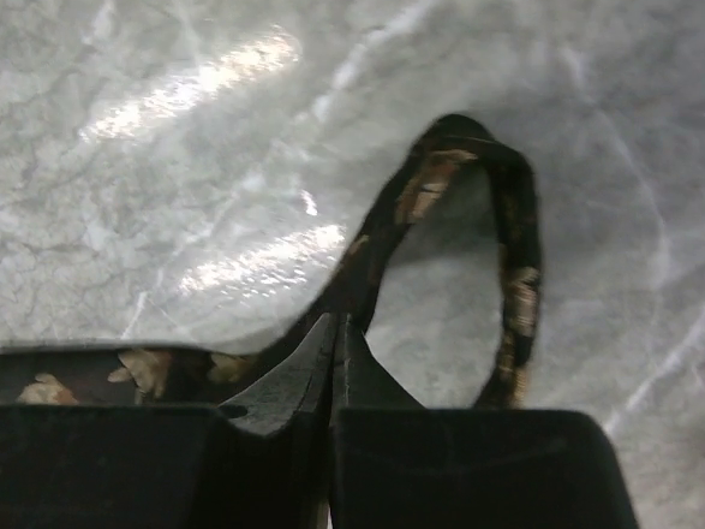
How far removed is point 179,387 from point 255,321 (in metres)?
0.05

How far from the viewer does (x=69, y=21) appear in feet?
0.49

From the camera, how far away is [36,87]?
0.525 feet

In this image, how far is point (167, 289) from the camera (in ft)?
0.62

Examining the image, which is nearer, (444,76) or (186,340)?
(444,76)

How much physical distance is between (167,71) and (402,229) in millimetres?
92

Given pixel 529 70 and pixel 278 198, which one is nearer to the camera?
pixel 529 70

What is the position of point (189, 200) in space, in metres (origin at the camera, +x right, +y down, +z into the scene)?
(-0.059, -0.023, 0.171)

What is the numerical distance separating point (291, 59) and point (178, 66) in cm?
3.7

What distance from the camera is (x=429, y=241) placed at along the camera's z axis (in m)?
0.16

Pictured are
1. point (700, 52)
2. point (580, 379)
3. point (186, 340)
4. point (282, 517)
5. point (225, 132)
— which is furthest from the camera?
point (186, 340)

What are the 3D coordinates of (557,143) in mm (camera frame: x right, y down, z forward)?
(62, -36, 142)

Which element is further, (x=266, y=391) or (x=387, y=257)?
(x=387, y=257)

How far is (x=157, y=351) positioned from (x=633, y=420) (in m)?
0.20

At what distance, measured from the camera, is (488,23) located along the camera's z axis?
130 mm

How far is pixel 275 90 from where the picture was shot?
14.8cm

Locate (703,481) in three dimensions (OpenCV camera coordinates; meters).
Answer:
(0.146, 0.090, 0.192)

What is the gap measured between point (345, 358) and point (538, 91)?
0.10m

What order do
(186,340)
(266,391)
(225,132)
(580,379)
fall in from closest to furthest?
(266,391)
(225,132)
(580,379)
(186,340)

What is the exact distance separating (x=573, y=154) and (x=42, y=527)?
5.94 inches

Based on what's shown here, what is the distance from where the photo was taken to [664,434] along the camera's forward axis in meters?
0.18

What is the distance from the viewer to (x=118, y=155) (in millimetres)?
167

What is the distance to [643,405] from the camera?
18.0 cm
